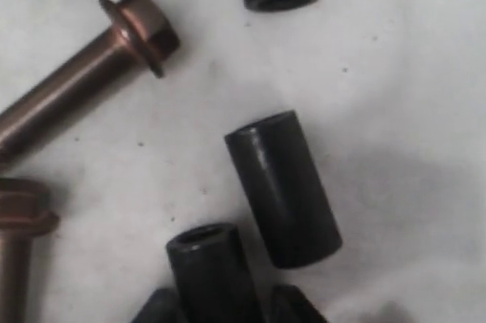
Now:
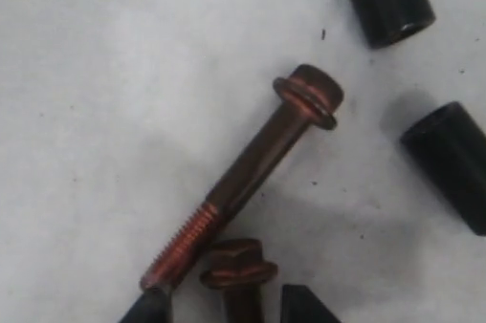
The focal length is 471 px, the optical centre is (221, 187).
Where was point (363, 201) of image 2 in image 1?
[191, 179]
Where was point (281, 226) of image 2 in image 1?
[90, 182]
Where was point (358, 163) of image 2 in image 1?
[198, 137]
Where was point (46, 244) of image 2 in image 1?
out of view
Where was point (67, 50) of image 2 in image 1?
out of view
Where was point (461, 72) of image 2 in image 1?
[343, 69]
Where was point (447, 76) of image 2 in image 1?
[326, 70]
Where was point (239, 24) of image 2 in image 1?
out of view
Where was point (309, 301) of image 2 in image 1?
on the gripper
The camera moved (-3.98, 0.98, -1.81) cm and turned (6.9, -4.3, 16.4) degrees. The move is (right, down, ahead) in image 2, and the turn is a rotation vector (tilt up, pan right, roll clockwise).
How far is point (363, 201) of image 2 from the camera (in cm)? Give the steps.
In image 1: (191, 179)
Lens distortion: small
Corrected for the turn = (191, 179) rotated by (-6.9, 4.3, -16.4) degrees = (233, 239)
Parallax in x = 233 - 363 = -130 px
Pixels from centre = 233 - 221 = 12 px
Depth = (focal length * move right - pixels from centre * move ahead) / parallax = (471 * (-3.98) - 12 * (-1.81)) / (-130) = (-1874.58 - (-21.72)) / (-130) = -1852.86 / (-130) = 14.3 cm
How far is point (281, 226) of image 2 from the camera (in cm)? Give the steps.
In image 1: (90, 182)
Lens distortion: small
Corrected for the turn = (90, 182) rotated by (-6.9, 4.3, -16.4) degrees = (138, 270)
Parallax in x = 138 - 281 = -143 px
Pixels from centre = 138 - 221 = -83 px
Depth = (focal length * move right - pixels from centre * move ahead) / parallax = (471 * (-3.98) - (-83) * (-1.81)) / (-143) = (-1874.58 - 150.23) / (-143) = -2024.81 / (-143) = 14.2 cm
